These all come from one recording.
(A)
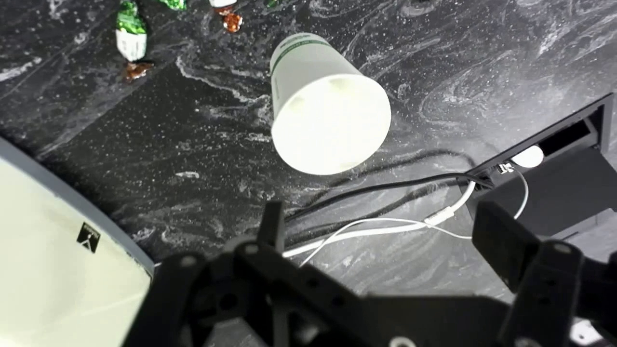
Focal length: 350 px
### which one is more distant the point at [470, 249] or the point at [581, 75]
The point at [470, 249]

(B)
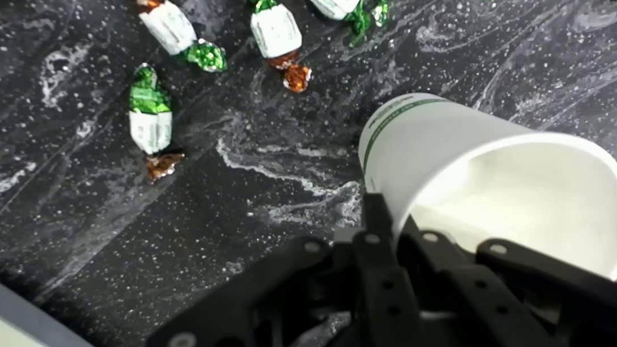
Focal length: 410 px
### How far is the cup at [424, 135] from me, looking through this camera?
Roughly 16.6 cm

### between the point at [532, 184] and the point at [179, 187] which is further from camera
The point at [179, 187]

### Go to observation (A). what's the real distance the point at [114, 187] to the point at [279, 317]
Roughly 34.2 cm

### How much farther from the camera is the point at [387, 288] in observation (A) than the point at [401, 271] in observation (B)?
59.1 cm

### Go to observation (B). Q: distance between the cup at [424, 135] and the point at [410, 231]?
Roughly 4.7 cm

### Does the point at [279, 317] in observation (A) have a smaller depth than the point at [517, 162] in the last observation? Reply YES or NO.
YES

